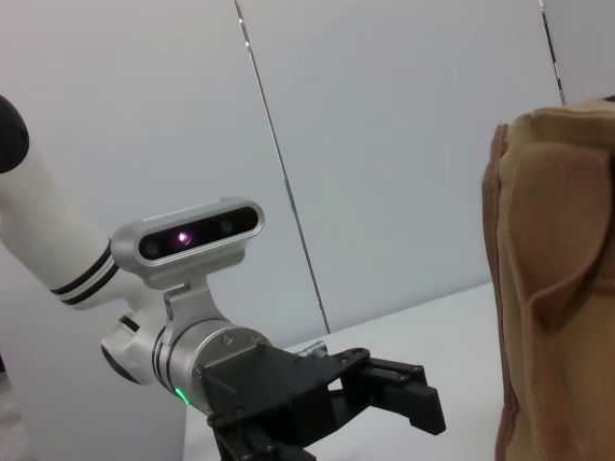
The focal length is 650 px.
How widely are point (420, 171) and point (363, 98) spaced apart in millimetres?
129

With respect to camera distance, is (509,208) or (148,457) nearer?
(509,208)

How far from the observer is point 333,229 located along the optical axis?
0.90 m

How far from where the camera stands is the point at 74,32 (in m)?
0.84

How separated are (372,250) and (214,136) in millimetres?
266

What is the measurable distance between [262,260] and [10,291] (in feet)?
1.07

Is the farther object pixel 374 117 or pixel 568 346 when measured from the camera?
pixel 374 117

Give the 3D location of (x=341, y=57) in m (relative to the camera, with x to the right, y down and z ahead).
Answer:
(0.046, -0.231, 0.867)

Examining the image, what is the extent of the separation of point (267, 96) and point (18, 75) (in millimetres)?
311

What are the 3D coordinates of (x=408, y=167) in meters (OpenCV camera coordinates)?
(0.140, -0.087, 0.898)

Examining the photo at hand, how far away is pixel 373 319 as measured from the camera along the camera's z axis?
36.61 inches

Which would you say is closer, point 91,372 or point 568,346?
point 568,346

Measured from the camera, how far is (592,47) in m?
0.82

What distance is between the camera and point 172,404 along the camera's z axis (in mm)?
912

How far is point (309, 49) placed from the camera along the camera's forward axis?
86.2cm

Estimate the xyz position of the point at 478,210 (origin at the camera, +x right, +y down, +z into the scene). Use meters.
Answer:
(0.242, -0.028, 0.917)

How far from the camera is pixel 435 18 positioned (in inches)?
34.27

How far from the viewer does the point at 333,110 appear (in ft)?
2.88

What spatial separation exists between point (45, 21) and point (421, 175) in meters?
0.52

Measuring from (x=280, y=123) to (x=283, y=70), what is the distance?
6.9 centimetres

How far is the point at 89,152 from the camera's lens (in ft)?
2.83
